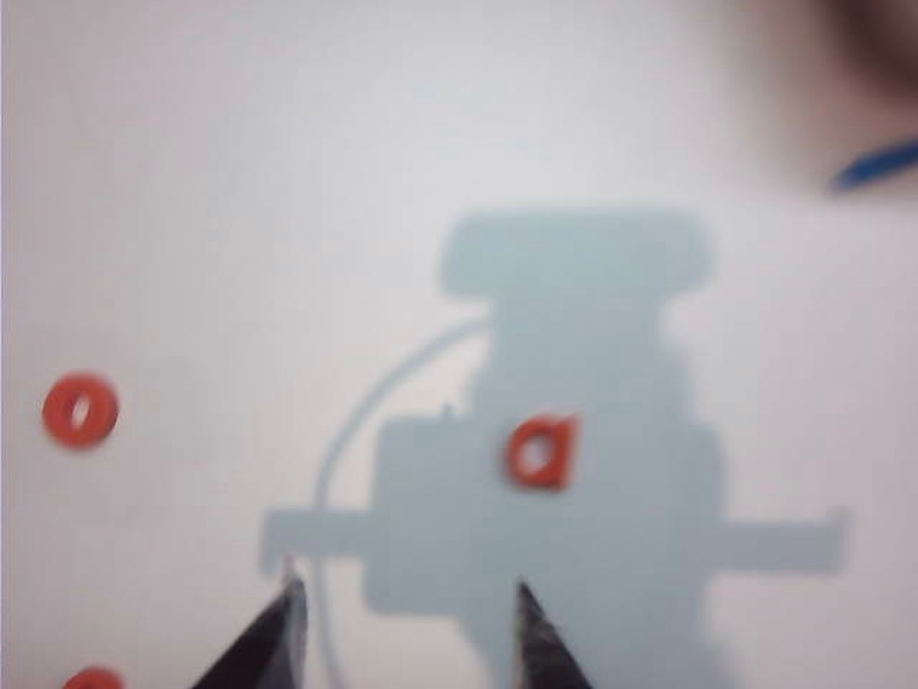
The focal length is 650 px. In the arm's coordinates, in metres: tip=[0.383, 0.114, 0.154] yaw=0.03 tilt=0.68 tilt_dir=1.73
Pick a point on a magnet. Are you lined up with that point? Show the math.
Magnet: at (78, 386)
Where the gripper would land if lowered straight down: (483, 499)
Offset right in the image ≈ -0.142 m
Offset up in the image ≈ 0.035 m
Image right, in the arm's axes = (cos(yaw), sin(yaw)) = (cos(0.03), sin(0.03)) = (1.000, 0.030)
Image up, in the arm's axes = (-sin(yaw), cos(yaw)) = (-0.030, 1.000)
Move = offset right × image right + offset up × image up = -0.142 × (1.000, 0.030) + 0.035 × (-0.030, 1.000) = (-0.143, 0.031) m
Goal = tip + move = (0.383, 0.114) + (-0.143, 0.031) = (0.240, 0.145) m
Length of the move = √((-0.143)² + 0.031²) = 0.146 m
Lined up (within 0.02 m)? 0.146 ≥ 0.02, so no
